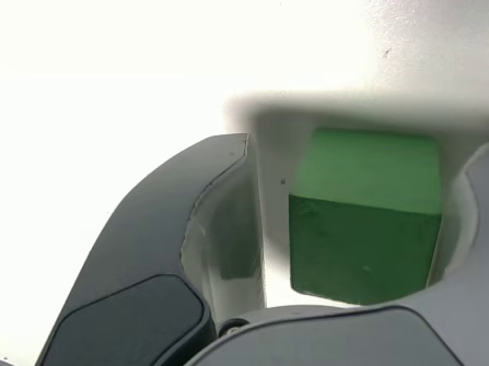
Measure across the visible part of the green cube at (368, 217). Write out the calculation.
Real size ≈ 3.8 cm
Endpoints: (289, 210), (439, 225)
Size in the image = √((439 − 289)² + (225 − 210)²) = 151 px
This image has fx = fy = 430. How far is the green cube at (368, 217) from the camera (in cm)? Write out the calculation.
Depth = focal length × real size / size in the image = 430 × 3.8 / 151 = 10.8 cm
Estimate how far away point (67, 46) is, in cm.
15.9
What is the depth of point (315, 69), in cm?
13.4
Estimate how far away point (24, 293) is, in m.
0.284
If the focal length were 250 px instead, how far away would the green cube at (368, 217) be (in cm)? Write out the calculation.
Depth = focal length × real size / size in the image = 250 × 3.8 / 151 = 6.3 cm
